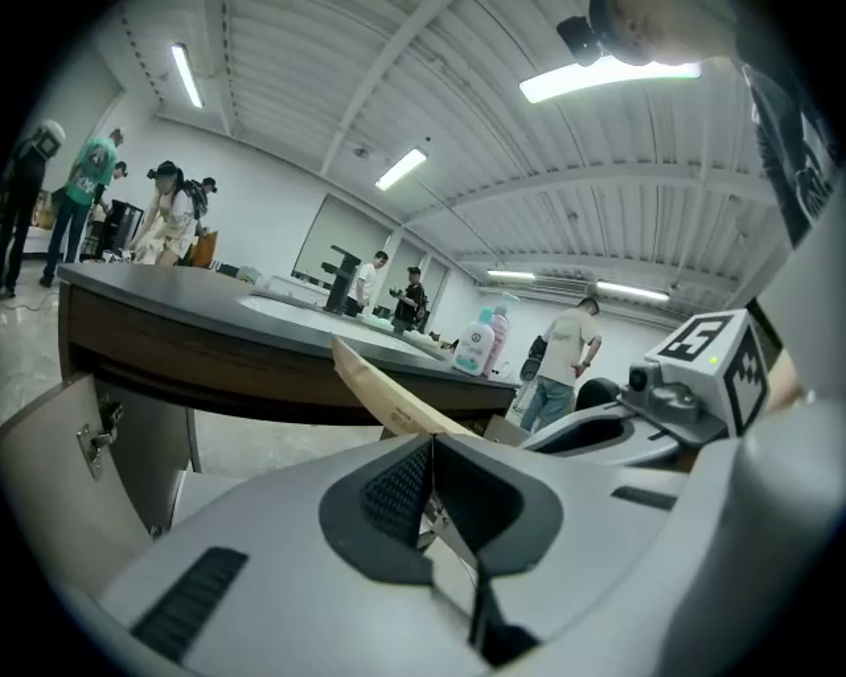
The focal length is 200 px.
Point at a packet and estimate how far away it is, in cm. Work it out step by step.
Position in the image: (384, 390)
Opposite edges: (380, 422), (404, 388)
Span in pixels = sqrt((404 - 380)^2 + (422 - 388)^2) = 42 px
Real span: about 2.6 cm
Depth = focal length * real span / span in pixels = 200 * 2.6 / 42 = 12.4 cm
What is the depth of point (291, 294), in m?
2.78
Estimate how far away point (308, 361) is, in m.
0.18
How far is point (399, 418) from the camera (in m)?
0.11
